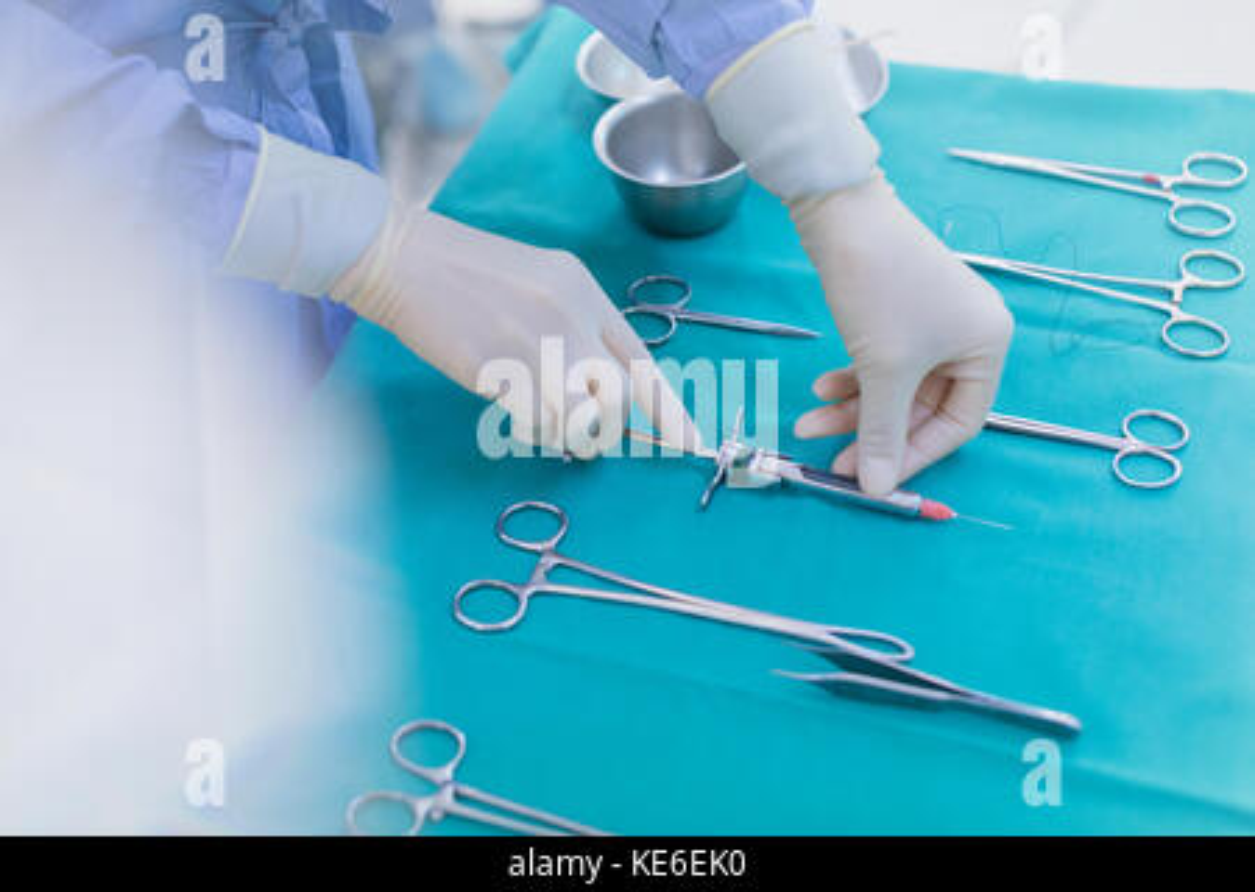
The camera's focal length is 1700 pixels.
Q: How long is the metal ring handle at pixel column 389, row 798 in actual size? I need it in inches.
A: 1.1 in
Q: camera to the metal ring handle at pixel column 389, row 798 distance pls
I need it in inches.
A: 23.2 in
